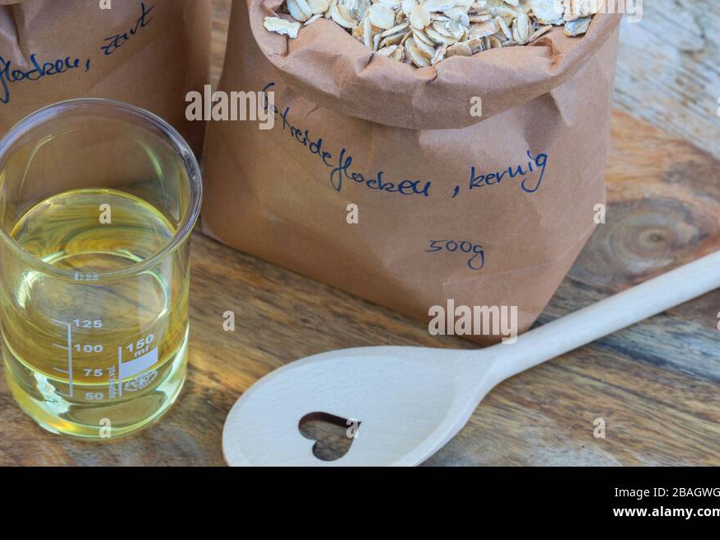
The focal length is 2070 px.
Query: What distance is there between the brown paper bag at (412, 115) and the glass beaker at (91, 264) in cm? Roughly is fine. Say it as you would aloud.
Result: Thirteen centimetres.
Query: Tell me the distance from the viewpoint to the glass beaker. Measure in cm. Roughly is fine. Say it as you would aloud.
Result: Sixty-six centimetres.
